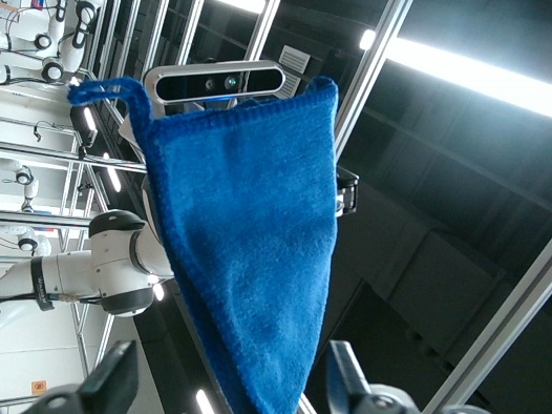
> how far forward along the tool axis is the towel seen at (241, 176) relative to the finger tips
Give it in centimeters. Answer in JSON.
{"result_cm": 3}
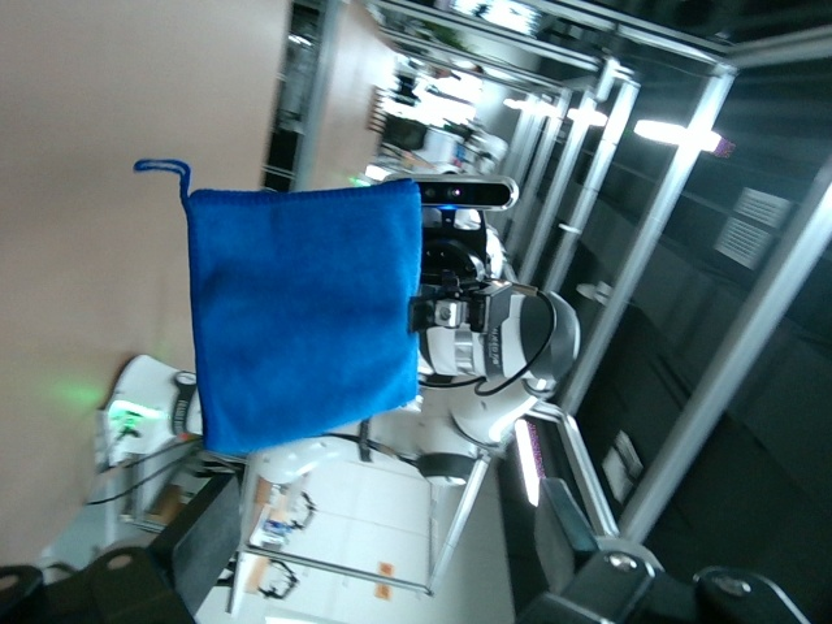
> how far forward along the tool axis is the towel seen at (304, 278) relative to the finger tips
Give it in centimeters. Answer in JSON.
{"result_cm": 3}
